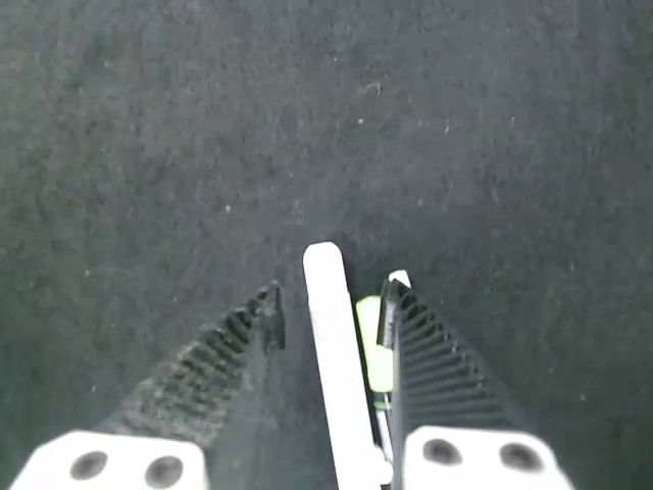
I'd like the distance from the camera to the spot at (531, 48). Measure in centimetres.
approximately 14.5 cm
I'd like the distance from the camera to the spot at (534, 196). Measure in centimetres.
approximately 14.5 cm
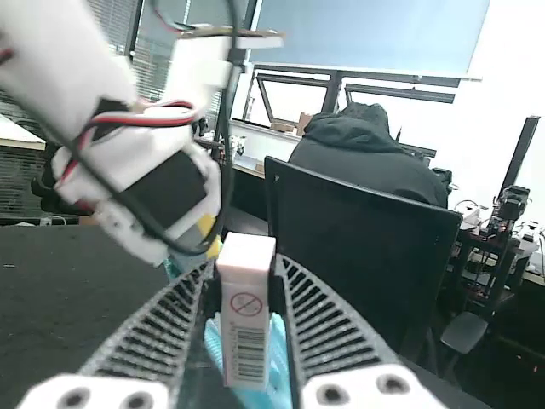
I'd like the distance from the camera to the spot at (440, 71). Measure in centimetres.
approximately 222.0 cm
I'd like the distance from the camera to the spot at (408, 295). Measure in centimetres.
approximately 71.3 cm
